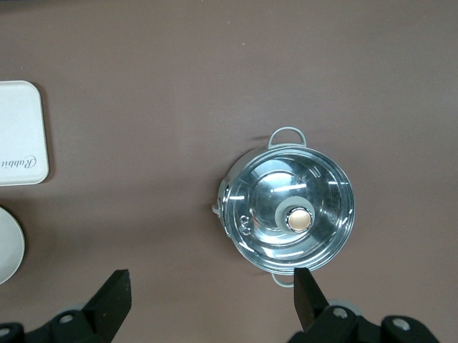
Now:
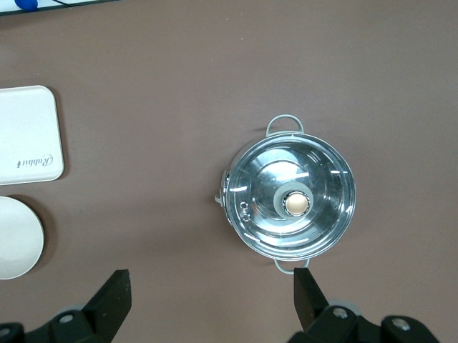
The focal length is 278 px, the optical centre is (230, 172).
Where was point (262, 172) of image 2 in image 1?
[260, 183]
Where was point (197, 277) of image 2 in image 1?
[189, 287]
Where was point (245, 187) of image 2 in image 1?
[243, 197]
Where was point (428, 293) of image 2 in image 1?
[413, 302]
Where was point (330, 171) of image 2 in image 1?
[328, 183]
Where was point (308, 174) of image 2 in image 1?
[305, 185]
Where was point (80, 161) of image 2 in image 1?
[67, 164]
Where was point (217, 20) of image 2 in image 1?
[219, 22]
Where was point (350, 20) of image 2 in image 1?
[352, 32]
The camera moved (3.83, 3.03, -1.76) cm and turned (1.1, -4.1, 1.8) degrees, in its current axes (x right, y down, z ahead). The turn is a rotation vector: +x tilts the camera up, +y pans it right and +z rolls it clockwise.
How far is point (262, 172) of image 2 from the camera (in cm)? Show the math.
Same point in image 1: (260, 183)
Lens distortion: small
With the camera's turn undone = (260, 183) rotated by (-1.1, 4.1, -1.8) degrees = (281, 187)
Shift in x = 281 - 262 = 19 px
Pixels from centre = 281 - 230 = 51 px
Depth = (focal length * move right - pixels from centre * move ahead) / shift = (278 * 3.83 - 51 * (-1.76)) / 19 = (1064.74 - (-89.76)) / 19 = 1154.5 / 19 = 60.8 cm
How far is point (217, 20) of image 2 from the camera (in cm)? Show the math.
Same point in image 1: (219, 22)
Lens distortion: small
With the camera's turn undone = (219, 22) rotated by (-1.1, 4.1, -1.8) degrees = (234, 29)
Shift in x = 234 - 217 = 17 px
Pixels from centre = 234 - 230 = 4 px
Depth = (focal length * move right - pixels from centre * move ahead) / shift = (278 * 3.83 - 4 * (-1.76)) / 17 = (1064.74 - (-7.04)) / 17 = 1071.78 / 17 = 63.0 cm
